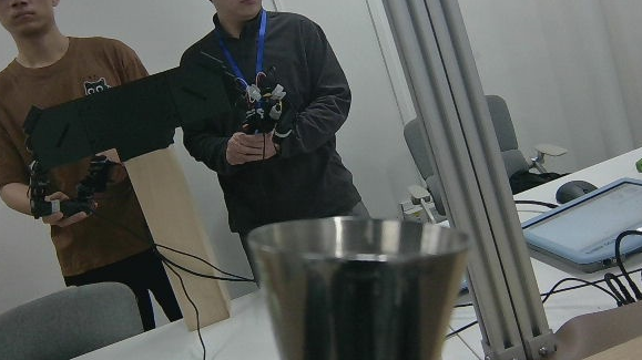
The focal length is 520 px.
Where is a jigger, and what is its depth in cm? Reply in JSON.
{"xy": [350, 343], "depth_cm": 21.9}
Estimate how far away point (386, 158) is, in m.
2.49
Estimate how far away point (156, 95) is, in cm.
104.8
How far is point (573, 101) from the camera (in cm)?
258.1
